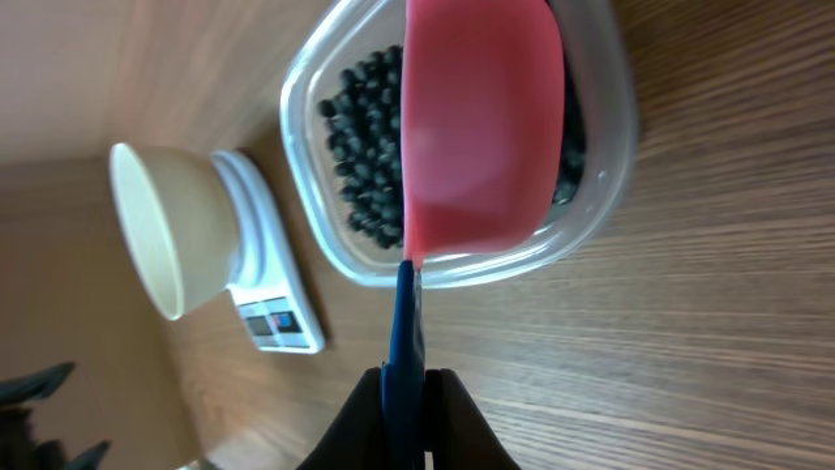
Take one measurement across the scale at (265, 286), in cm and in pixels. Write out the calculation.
True span ~ 21.2 cm
Edges: (218, 152), (289, 351)
Span in the image = sqrt((289 - 218)**2 + (351 - 152)**2) = 211 px
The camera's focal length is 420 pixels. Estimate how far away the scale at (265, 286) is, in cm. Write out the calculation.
Distance from the camera = focal length * true span / span in the image = 420 * 21.2 / 211 = 42.2 cm
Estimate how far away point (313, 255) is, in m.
0.38
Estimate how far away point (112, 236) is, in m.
1.00
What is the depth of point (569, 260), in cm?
20.6
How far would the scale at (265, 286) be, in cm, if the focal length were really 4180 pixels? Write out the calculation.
Distance from the camera = focal length * true span / span in the image = 4180 * 21.2 / 211 = 420.0 cm
